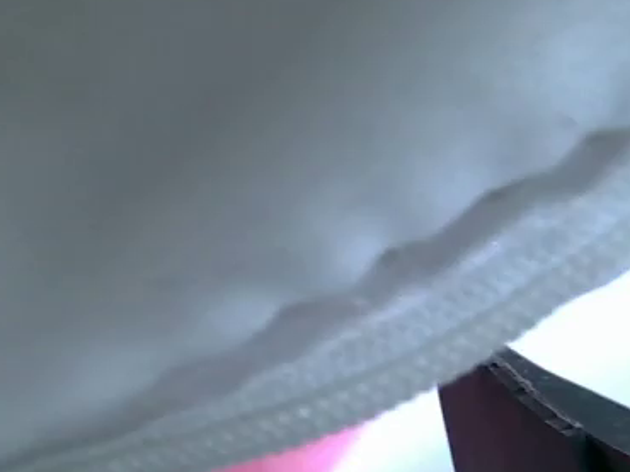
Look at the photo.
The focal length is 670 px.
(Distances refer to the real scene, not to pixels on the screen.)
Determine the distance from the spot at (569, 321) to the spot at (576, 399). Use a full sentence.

The 3D distance between the spot at (569, 321) and the spot at (576, 399) comes to 291 millimetres.

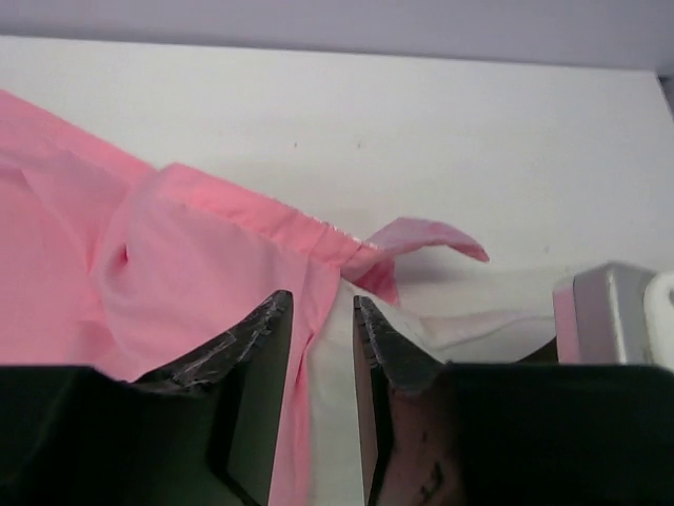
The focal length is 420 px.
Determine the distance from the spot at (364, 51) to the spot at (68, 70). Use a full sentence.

The 3D distance between the spot at (364, 51) and the spot at (68, 70) comes to 365 millimetres.

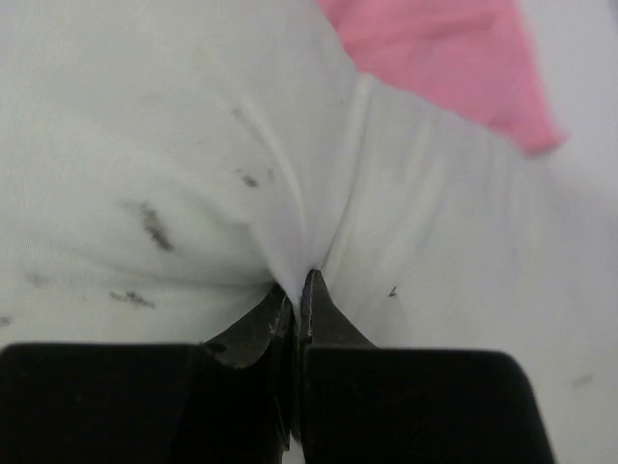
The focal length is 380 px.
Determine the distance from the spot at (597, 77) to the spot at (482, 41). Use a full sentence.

The 3D distance between the spot at (597, 77) and the spot at (482, 41) comes to 131 millimetres.

